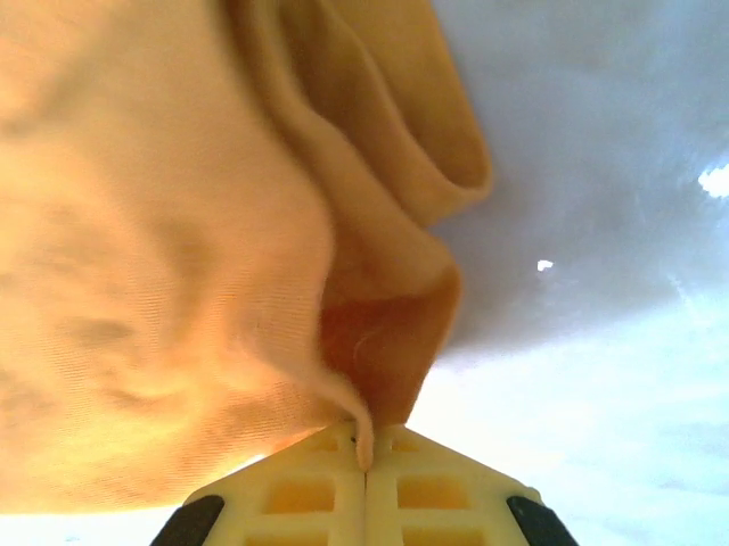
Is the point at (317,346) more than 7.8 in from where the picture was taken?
No.
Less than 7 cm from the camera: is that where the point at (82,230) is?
No.
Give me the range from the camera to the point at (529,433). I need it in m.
0.111 m.
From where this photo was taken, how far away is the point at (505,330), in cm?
9.7 cm.
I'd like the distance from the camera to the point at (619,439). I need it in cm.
10.4 cm.
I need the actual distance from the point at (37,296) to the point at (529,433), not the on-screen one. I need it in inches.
5.3 in.
